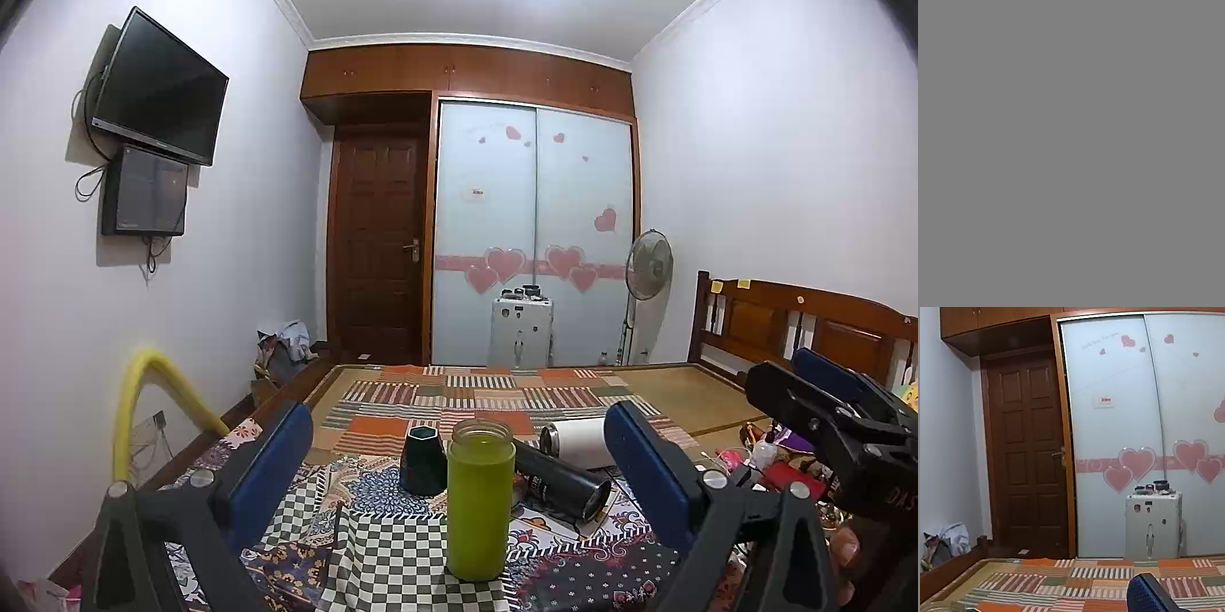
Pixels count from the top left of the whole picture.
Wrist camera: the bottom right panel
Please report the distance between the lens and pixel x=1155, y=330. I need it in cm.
I'd say 226.2 centimetres.

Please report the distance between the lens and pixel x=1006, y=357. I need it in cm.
I'd say 304.7 centimetres.

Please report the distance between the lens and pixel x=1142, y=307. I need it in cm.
I'd say 224.1 centimetres.

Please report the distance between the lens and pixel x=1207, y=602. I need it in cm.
I'd say 97.0 centimetres.

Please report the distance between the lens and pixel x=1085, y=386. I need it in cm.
I'd say 236.4 centimetres.

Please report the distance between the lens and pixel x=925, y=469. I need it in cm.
I'd say 209.9 centimetres.

